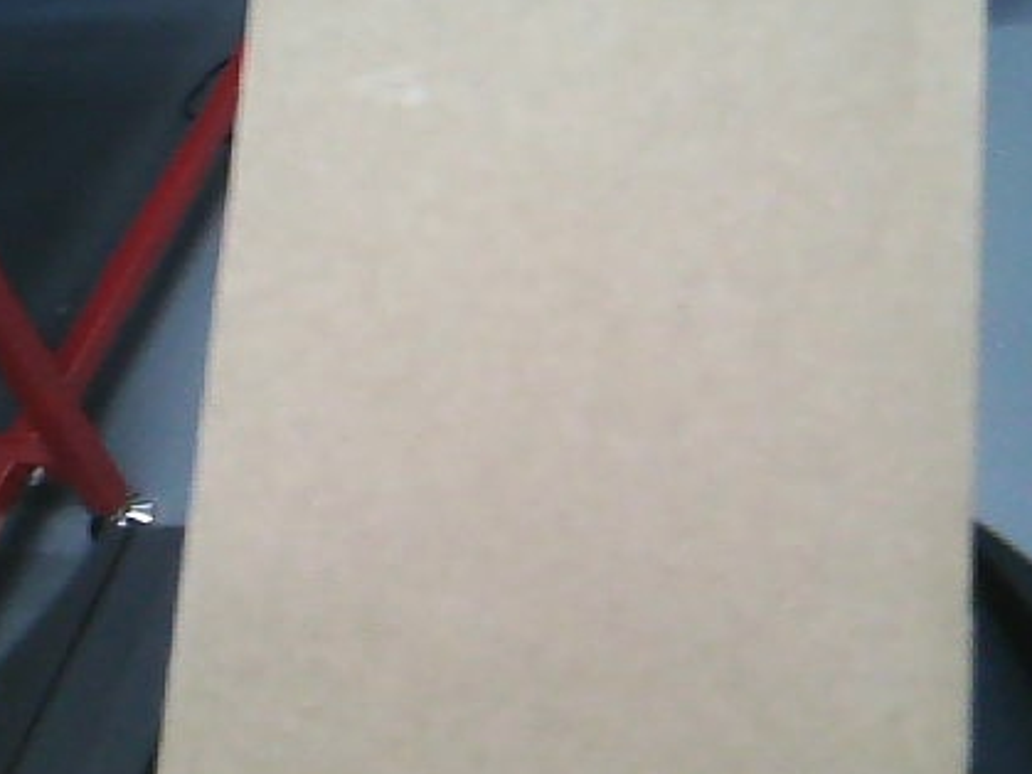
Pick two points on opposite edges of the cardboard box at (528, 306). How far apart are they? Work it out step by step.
Actual size: about 5.0 cm
Endpoints: (214, 299), (977, 317)
Apparent size = sqrt((977 - 214)^2 + (317 - 299)^2) = 763 px
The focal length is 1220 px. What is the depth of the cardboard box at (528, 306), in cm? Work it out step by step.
Distance from the camera = focal length * actual size / apparent size = 1220 * 5.0 / 763 = 8.0 cm
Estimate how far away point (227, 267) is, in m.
0.082
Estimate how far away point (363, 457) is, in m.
0.077
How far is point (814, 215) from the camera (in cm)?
8.1
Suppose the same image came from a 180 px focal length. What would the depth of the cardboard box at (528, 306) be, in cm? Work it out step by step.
Distance from the camera = focal length * actual size / apparent size = 180 * 5.0 / 763 = 1.2 cm
